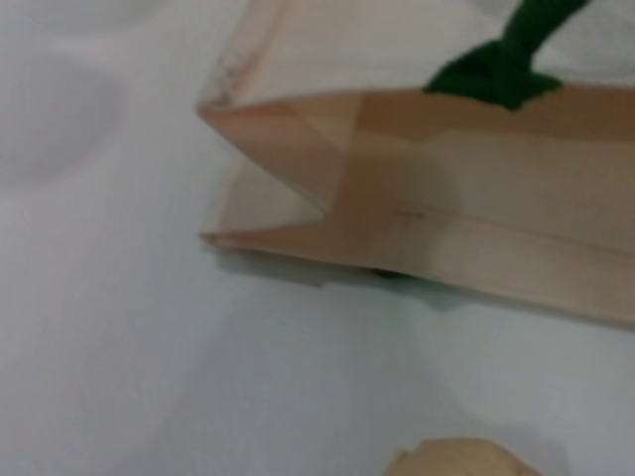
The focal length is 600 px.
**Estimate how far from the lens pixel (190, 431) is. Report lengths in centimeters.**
Roughly 21.3 centimeters.

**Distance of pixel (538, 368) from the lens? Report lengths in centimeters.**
About 22.7 centimeters.

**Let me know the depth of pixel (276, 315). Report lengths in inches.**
That's 9.3 inches.

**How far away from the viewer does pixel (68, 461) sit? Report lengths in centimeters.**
Depth: 20.7 centimeters.

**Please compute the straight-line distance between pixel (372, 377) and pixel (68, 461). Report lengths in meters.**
Close to 0.109 meters.

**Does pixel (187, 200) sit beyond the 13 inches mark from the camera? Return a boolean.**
False

